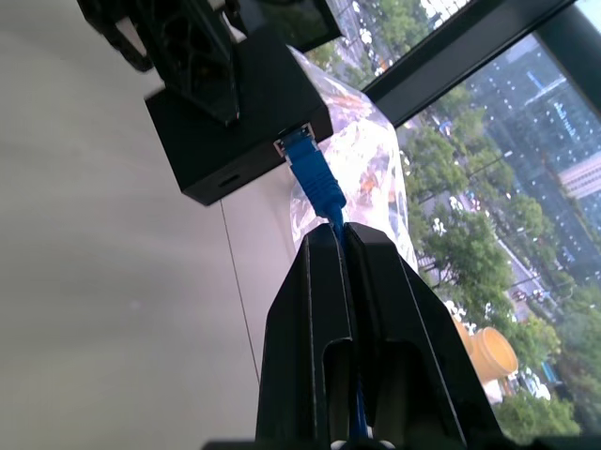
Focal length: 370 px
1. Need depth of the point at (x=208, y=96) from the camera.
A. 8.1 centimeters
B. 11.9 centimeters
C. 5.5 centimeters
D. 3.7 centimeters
B.
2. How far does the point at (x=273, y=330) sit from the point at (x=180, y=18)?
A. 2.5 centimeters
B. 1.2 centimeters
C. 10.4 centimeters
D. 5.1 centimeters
C.
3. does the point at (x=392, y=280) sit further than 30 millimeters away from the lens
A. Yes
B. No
A.
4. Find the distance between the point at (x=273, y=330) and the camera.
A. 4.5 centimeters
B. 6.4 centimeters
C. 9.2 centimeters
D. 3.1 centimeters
B.
